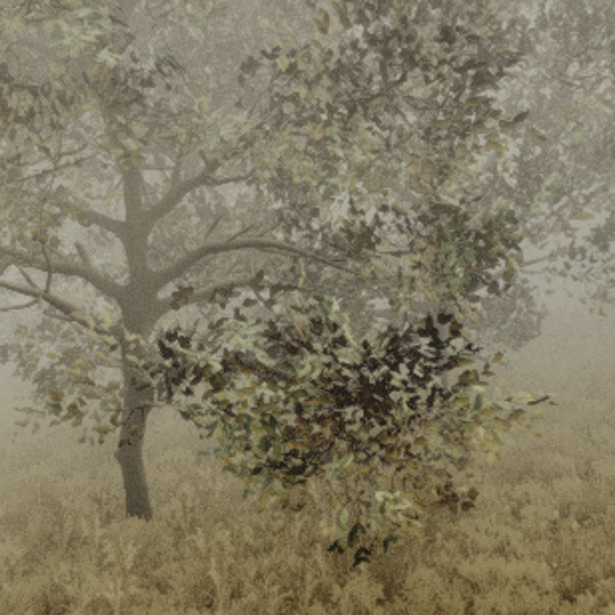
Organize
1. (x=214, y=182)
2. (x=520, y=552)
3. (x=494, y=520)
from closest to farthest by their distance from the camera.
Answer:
1. (x=520, y=552)
2. (x=494, y=520)
3. (x=214, y=182)

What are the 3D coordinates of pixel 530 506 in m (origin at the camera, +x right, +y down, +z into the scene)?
(2.80, 2.53, 7.95)

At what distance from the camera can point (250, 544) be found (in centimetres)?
753

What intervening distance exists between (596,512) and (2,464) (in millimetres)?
9546

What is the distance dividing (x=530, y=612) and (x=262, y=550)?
10.8ft

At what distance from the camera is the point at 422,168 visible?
20.4ft

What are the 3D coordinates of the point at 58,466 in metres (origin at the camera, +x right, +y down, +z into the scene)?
(-4.28, 2.77, 10.80)

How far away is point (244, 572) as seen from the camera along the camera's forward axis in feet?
21.3

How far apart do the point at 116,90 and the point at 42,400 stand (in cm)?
611

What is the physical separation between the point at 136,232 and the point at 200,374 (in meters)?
3.32

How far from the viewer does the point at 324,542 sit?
6.43 m

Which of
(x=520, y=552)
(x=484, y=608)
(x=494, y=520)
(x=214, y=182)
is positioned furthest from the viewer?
(x=214, y=182)

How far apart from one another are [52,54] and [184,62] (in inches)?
98.6

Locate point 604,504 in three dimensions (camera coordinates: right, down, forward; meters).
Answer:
(3.73, 2.51, 7.97)

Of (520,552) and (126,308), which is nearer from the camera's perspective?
(520,552)

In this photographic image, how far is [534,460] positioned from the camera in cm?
927

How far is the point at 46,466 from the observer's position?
1040cm

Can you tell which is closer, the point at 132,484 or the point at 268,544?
the point at 268,544

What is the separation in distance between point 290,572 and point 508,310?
34.8 feet

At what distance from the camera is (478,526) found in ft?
24.9

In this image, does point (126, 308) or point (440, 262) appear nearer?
point (440, 262)

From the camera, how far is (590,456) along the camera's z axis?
34.1 feet

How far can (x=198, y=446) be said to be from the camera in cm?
1169
